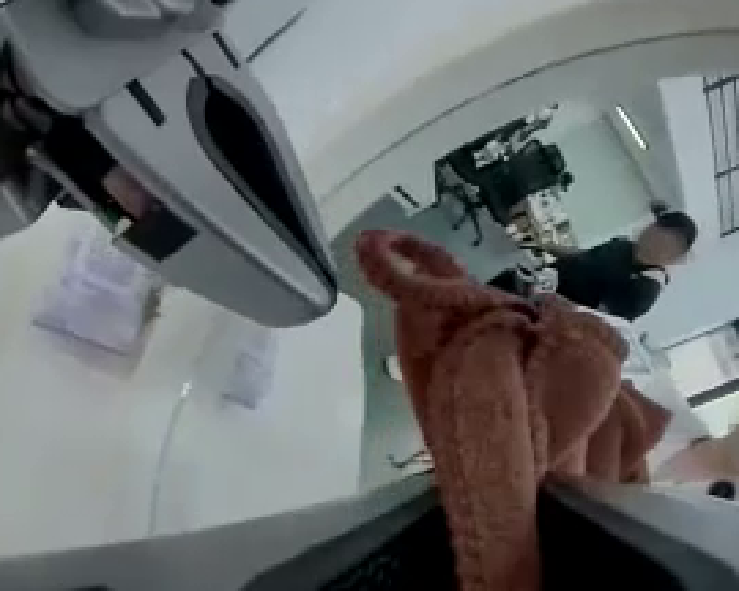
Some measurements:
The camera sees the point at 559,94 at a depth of 22.9 centimeters.
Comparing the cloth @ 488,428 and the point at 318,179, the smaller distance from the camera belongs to the cloth @ 488,428.
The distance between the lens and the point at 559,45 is 20.0 centimeters.
